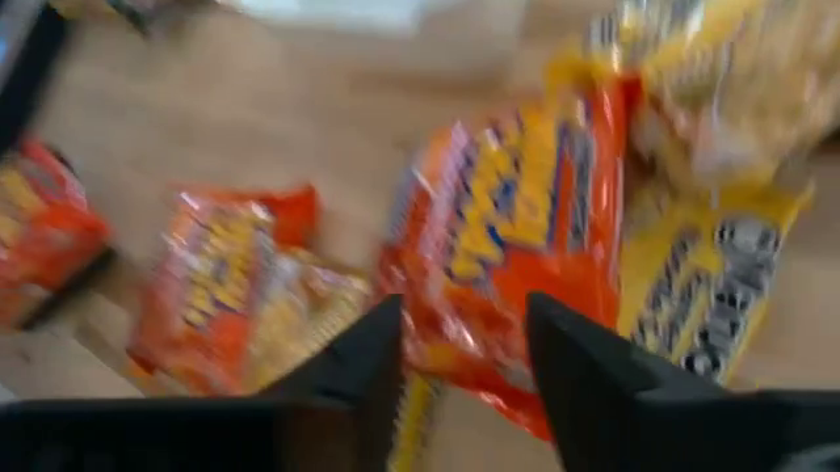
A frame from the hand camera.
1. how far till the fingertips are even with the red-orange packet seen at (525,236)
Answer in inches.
Around 1.9 in to go.
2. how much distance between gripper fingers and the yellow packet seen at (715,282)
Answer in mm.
Approximately 141 mm.
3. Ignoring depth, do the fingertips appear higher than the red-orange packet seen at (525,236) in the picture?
No.
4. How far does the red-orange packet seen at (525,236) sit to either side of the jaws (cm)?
Probably 2.4 cm to the right.
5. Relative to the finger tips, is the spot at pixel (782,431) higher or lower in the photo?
In the photo, the spot at pixel (782,431) appears lower than the finger tips.
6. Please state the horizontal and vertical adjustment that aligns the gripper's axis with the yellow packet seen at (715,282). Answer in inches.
Move 4.6 in to the right and 1.1 in down.
